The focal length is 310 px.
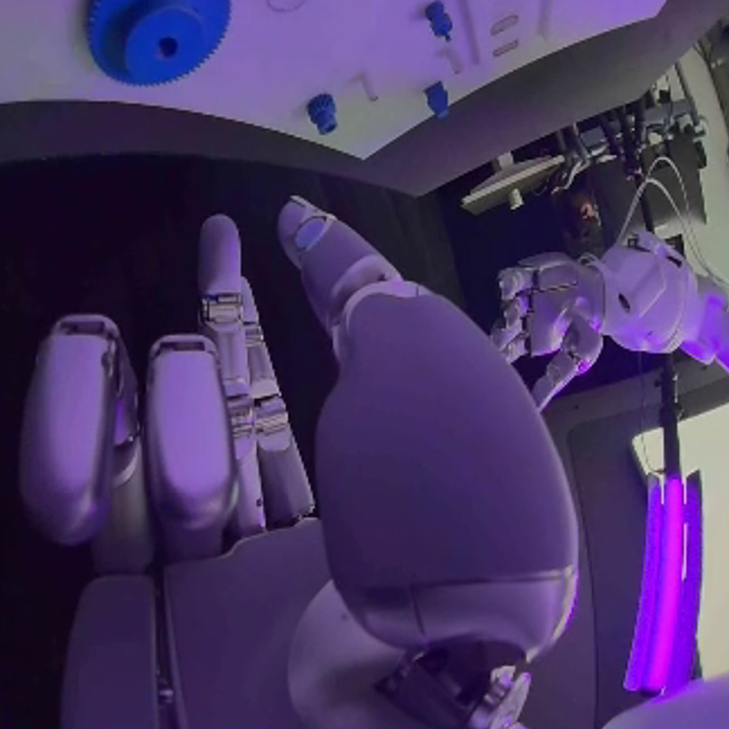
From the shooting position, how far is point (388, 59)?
7.50 inches

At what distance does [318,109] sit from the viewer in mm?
206

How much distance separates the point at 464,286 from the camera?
253.7 cm

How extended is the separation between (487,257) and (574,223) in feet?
2.386

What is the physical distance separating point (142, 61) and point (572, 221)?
93.40 inches

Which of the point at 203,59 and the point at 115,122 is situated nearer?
the point at 203,59

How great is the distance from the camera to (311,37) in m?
0.140

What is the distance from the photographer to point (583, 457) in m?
2.012

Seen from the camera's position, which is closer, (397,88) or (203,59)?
(203,59)

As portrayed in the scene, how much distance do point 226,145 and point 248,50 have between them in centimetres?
9.4

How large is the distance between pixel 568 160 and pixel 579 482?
166.5cm

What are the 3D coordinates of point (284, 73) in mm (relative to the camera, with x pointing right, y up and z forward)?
(-48, 155, 162)

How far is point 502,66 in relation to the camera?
237 millimetres

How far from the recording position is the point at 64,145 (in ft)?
0.344

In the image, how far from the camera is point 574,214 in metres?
1.713

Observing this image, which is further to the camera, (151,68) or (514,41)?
(514,41)

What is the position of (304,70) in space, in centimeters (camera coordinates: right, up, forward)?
(-3.5, 16.1, 16.9)
